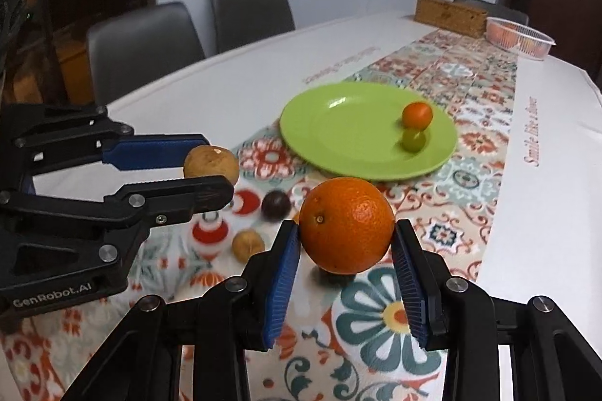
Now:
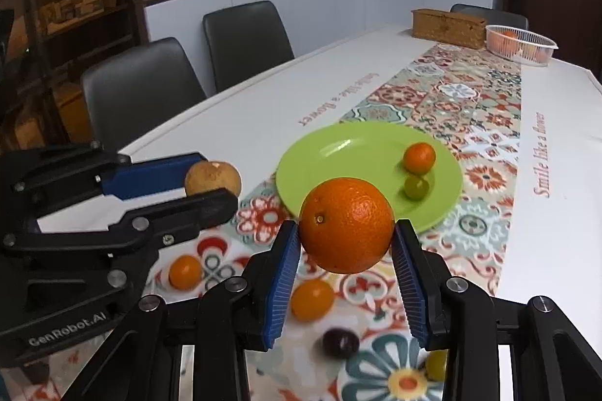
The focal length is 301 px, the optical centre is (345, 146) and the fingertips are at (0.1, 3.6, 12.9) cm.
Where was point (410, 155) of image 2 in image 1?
[409, 112]
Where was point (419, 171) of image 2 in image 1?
[417, 126]
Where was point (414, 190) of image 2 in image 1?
[411, 141]
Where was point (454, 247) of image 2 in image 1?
[448, 196]
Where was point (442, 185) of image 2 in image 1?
[437, 143]
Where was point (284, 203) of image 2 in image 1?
[287, 144]
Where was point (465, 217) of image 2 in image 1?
[459, 172]
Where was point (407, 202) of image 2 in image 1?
[404, 152]
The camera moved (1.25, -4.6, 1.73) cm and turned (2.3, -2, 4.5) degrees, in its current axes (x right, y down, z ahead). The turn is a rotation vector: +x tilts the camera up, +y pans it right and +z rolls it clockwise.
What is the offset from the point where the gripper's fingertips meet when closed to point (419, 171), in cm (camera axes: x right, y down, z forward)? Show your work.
Same point in image 1: (417, 126)
Lens distortion: small
Corrected for the turn = (417, 126) rotated by (-2.3, 2, -4.5) degrees = (427, 132)
Disparity in y = 132 - 171 = -39 px
Pixels from centre = 132 - 146 = -14 px
Depth = (focal length * move down - pixels from centre * move ahead) / disparity = (301 * (-4.6) - (-14) * 1.73) / (-39) = (-1384.6 - (-24.22)) / (-39) = -1360.38 / (-39) = 34.9 cm
Right of the camera ~ 8.8 cm
Down from the camera ~ 3.0 cm
Offset = (right, down, depth) - fingertips = (8.8, 3.0, 34.9) - (0.1, 3.6, 12.9) = (8.7, -0.6, 22.0) cm
Between the fingers? no
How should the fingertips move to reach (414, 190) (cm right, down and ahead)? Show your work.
Same point in image 1: (411, 141)
Lens distortion: small
Corrected for the turn = (411, 141) rotated by (-2.3, 2, -4.5) degrees = (422, 147)
Disparity in y = 147 - 190 = -43 px
Pixels from centre = 147 - 146 = 1 px
Depth = (focal length * move down - pixels from centre * move ahead) / disparity = (301 * (-4.6) - 1 * 1.73) / (-43) = (-1384.6 - 1.73) / (-43) = -1386.33 / (-43) = 32.2 cm
Right of the camera ~ 7.5 cm
Down from the camera ~ 4.8 cm
Offset = (right, down, depth) - fingertips = (7.5, 4.8, 32.2) - (0.1, 3.6, 12.9) = (7.4, 1.2, 19.3) cm
Between the fingers? no
